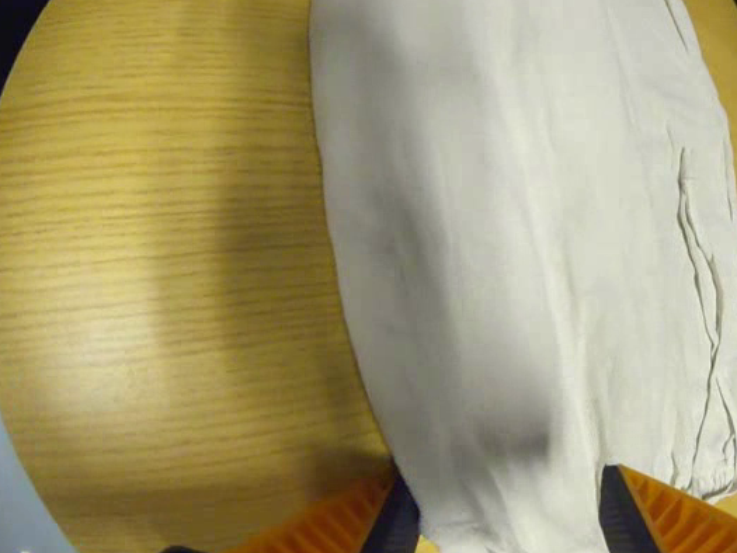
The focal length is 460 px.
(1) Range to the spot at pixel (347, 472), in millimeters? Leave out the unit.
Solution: 143
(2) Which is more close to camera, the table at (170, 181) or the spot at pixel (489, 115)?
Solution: table at (170, 181)
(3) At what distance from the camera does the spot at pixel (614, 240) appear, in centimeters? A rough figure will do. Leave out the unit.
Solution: 19
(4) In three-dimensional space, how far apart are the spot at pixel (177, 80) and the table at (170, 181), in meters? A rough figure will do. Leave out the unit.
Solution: 0.04
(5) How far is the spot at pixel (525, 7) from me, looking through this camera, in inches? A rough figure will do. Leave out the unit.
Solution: 7
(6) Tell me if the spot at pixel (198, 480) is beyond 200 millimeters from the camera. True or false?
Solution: False
